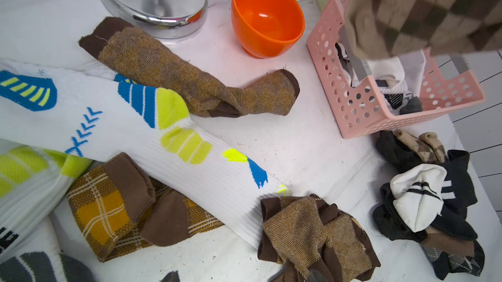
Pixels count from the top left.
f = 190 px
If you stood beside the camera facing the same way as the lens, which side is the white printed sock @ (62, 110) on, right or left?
left
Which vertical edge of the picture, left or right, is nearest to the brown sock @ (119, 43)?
left
